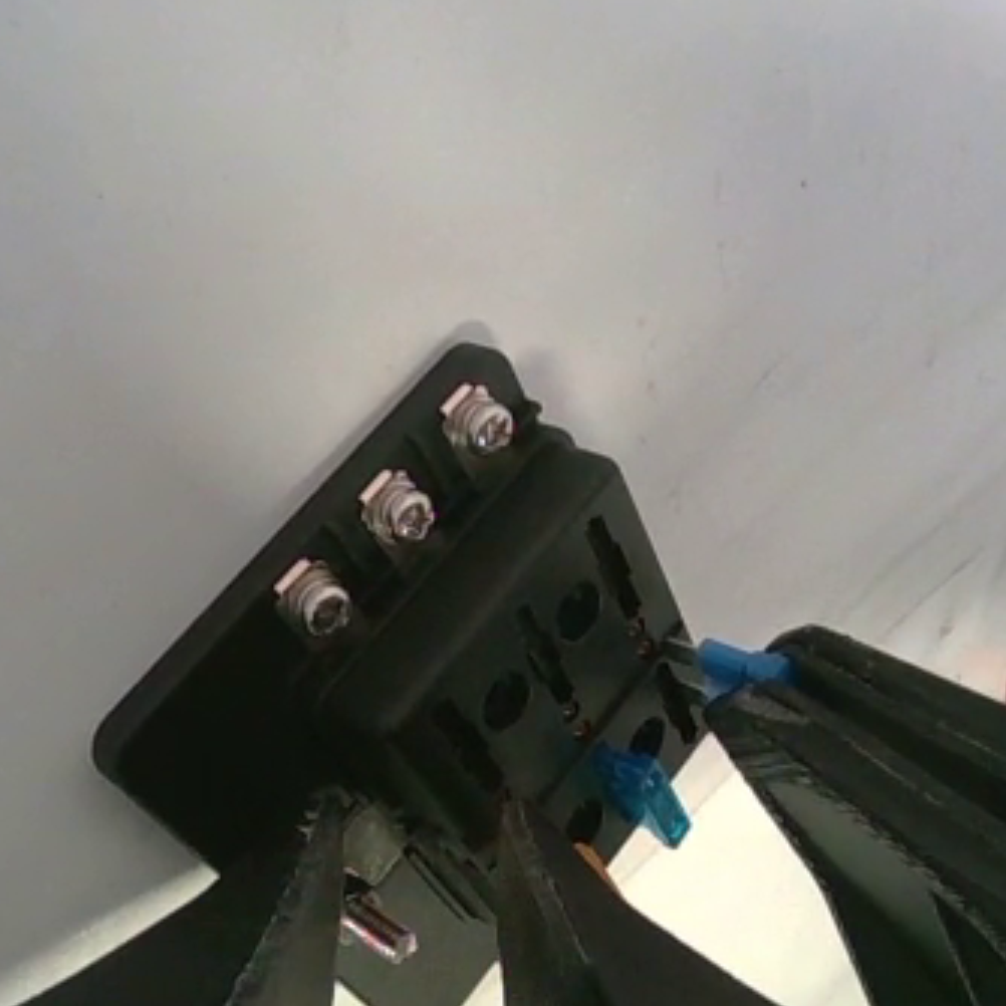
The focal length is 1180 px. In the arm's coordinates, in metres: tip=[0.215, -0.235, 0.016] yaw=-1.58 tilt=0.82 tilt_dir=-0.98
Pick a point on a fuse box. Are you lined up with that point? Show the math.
Fuse box: pixel (492, 640)
Where the gripper would land if it went straight down: (366, 810)
Gap right in the picture ≈ 0.011 m
Gap up in the picture ≈ 0.024 m
Picture right, in the arm's axes = (cos(yaw), sin(yaw)) = (cos(-1.58), sin(-1.58)) = (-0.009, -1.000)
Picture up, in the arm's axes = (-sin(yaw), cos(yaw)) = (1.000, -0.009)
Move = gap right × picture right + gap up × picture up = 0.011 × (-0.009, -1.000) + 0.024 × (1.000, -0.009) = (0.024, -0.011) m
Target = tip + move = (0.215, -0.235) + (0.024, -0.011) = (0.239, -0.246) m
Length of the move = √(0.024² + (-0.011)²) = 0.026 m
Lined up (within 0.02 m)? 0.026 ≥ 0.02, so no
